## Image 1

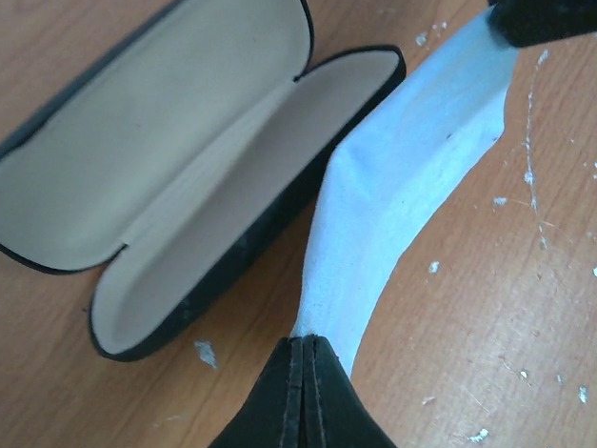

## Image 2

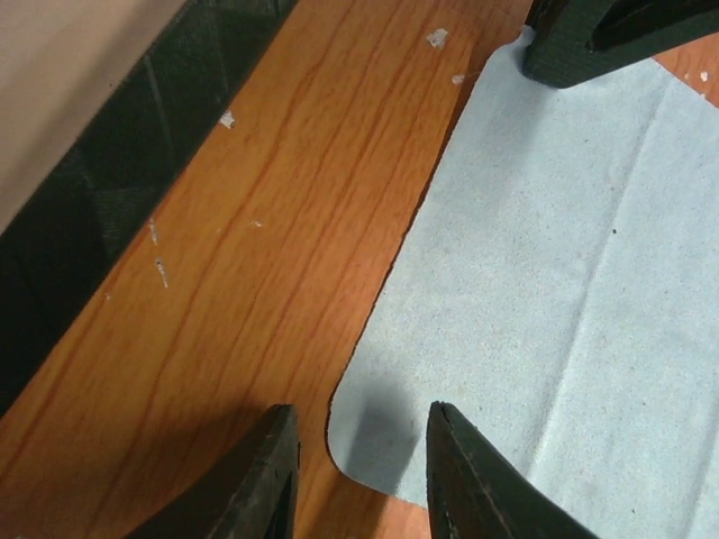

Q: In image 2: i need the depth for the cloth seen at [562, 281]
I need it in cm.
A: 11.5 cm
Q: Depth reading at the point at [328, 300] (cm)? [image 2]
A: 10.3 cm
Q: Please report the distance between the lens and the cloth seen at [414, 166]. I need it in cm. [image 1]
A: 13.4 cm
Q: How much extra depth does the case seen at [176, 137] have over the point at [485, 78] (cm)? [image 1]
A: 5.3 cm
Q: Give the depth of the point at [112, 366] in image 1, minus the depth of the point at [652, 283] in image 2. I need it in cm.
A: 3.5 cm
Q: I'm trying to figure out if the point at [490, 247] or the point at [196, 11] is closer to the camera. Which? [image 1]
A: the point at [196, 11]
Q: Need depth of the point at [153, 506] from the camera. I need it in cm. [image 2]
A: 9.1 cm
